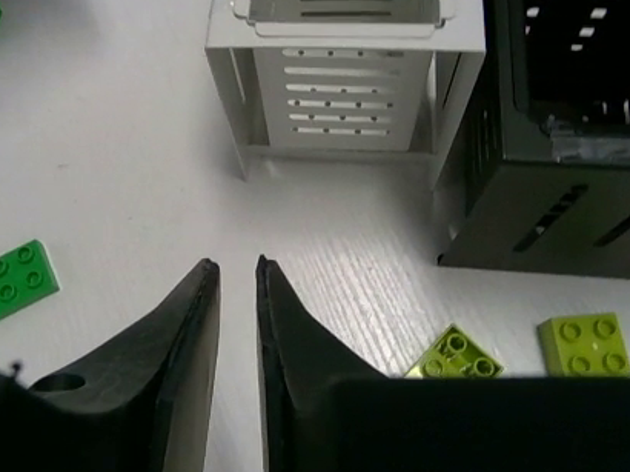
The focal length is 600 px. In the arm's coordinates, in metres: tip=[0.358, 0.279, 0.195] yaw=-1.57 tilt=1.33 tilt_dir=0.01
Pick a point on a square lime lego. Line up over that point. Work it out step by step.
Square lime lego: pixel (452, 355)
Spot straight below the gripper: (273, 385)
Gap right in the picture ≈ 0.089 m
Gap up in the picture ≈ 0.010 m
Picture right, in the arm's axes = (cos(yaw), sin(yaw)) = (cos(-1.57), sin(-1.57)) = (0.001, -1.000)
Picture up, in the arm's axes = (-sin(yaw), cos(yaw)) = (1.000, 0.001)
Move = gap right · picture right + gap up · picture up = 0.089 · (0.001, -1.000) + 0.010 · (1.000, 0.001) = (0.010, -0.089) m
New position = tip + move = (0.358, 0.279) + (0.010, -0.089) = (0.368, 0.190) m
Length of the move = √(0.010² + (-0.089)²) = 0.090 m
Lined up before moving (within 0.02 m)? 0.090 ≥ 0.02, so no
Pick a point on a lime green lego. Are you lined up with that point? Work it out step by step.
Lime green lego: pixel (581, 345)
Spot straight below the gripper: (273, 385)
Gap right in the picture ≈ 0.149 m
Gap up in the picture ≈ 0.013 m
Picture right, in the arm's axes = (cos(yaw), sin(yaw)) = (cos(-1.57), sin(-1.57)) = (0.001, -1.000)
Picture up, in the arm's axes = (-sin(yaw), cos(yaw)) = (1.000, 0.001)
Move = gap right · picture right + gap up · picture up = 0.149 · (0.001, -1.000) + 0.013 · (1.000, 0.001) = (0.013, -0.149) m
New position = tip + move = (0.358, 0.279) + (0.013, -0.149) = (0.371, 0.130) m
Length of the move = √(0.013² + (-0.149)²) = 0.150 m
Lined up (within 0.02 m)? 0.150 ≥ 0.02, so no
